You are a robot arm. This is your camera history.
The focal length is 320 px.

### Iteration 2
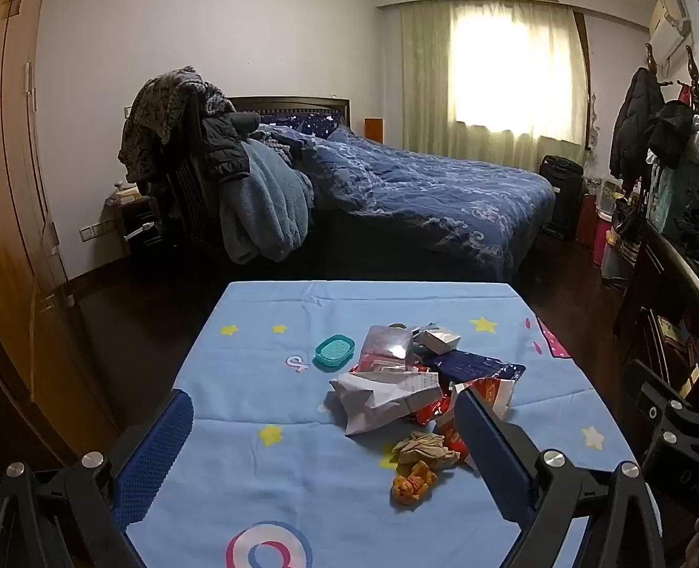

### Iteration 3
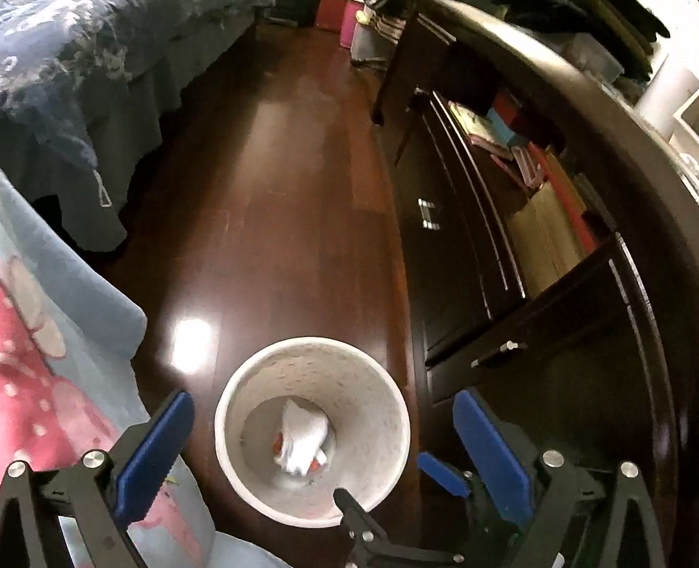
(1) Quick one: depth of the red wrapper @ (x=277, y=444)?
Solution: 47 centimeters
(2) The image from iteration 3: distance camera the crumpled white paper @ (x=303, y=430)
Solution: 49 centimeters
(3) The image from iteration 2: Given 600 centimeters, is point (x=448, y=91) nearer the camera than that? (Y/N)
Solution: Y
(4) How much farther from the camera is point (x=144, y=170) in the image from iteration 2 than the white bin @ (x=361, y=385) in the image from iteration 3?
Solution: 42 centimeters
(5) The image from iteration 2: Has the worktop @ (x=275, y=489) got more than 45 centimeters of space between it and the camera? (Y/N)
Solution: N
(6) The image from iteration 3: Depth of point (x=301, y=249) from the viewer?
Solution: 75 centimeters
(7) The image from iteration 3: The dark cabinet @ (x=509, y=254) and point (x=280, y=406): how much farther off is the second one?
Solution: 9 centimeters
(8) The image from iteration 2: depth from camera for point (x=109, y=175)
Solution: 157 centimeters
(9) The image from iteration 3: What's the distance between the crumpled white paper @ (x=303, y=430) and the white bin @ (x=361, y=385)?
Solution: 16 centimeters
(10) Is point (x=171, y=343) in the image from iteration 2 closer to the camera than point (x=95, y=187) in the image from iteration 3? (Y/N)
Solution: N
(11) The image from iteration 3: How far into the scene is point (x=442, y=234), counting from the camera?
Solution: 62 centimeters
